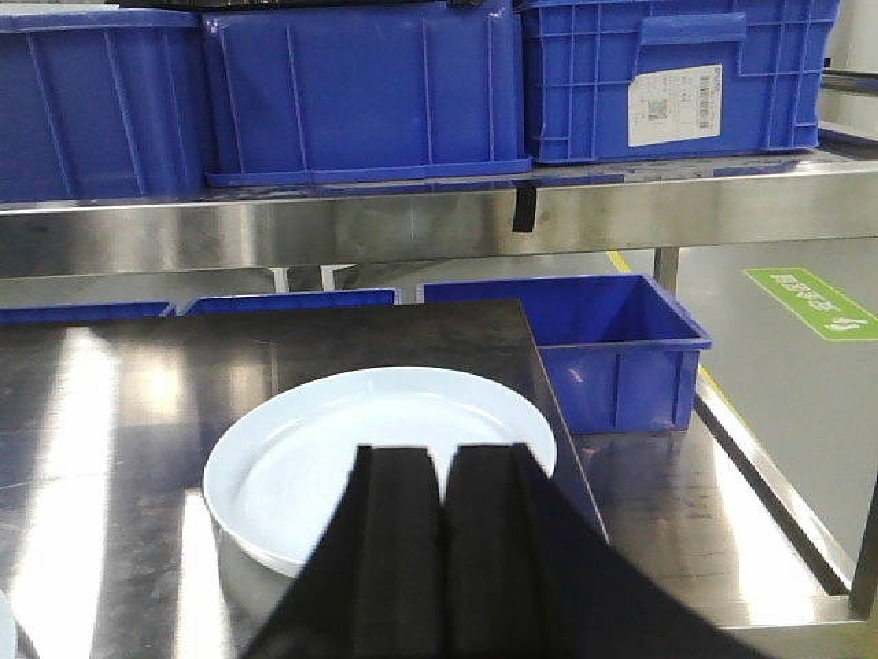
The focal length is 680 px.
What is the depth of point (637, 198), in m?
0.58
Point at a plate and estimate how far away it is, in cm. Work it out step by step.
Position in the image: (279, 467)
Endpoints: (212, 514), (516, 394)
Span in the image = √((516 - 212)² + (514 - 394)²) = 327 px
Physical span ≈ 18.5 cm
Depth = focal length × physical span / span in the image = 680 × 18.5 / 327 = 38.5 cm
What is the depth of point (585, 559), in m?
0.08
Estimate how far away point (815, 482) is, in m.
1.56
